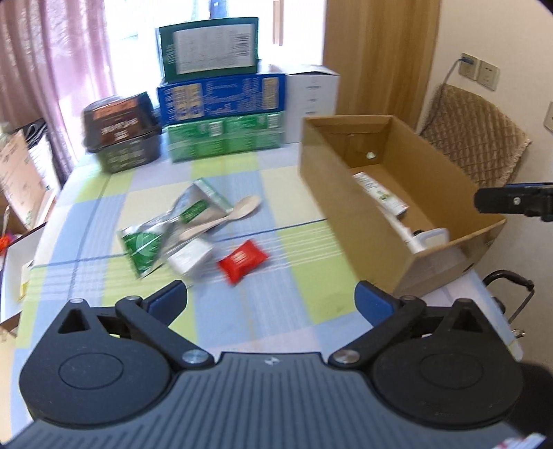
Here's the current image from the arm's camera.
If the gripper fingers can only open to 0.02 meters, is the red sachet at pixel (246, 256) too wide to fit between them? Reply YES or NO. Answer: YES
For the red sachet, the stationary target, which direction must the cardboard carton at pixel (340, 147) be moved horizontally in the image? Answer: left
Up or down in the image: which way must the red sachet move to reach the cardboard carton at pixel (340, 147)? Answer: up
